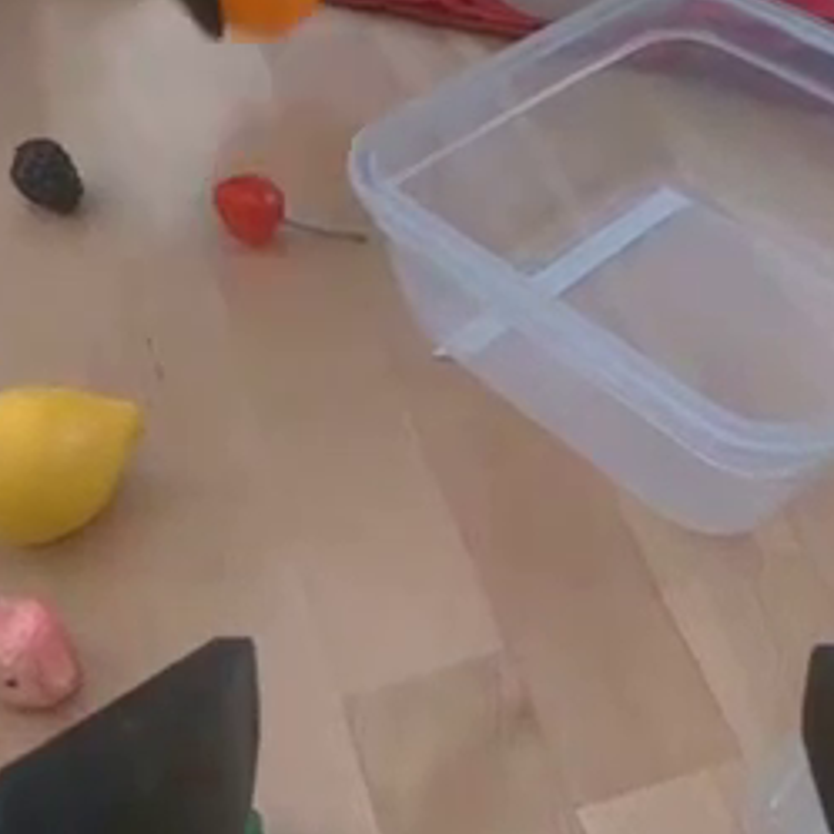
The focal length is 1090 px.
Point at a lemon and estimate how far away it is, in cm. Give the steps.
Position in the image: (41, 443)
Edges: (6, 540), (56, 390)
Apparent size = sqrt((56 - 6)^2 + (540 - 390)^2) = 158 px
Actual size ≈ 4.4 cm
Depth = focal length * actual size / apparent size = 1090 * 4.4 / 158 = 30.4 cm
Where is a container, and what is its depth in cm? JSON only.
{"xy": [711, 216], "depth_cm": 40.7}
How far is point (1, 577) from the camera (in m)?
0.31
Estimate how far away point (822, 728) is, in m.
0.10
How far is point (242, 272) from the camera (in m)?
0.39
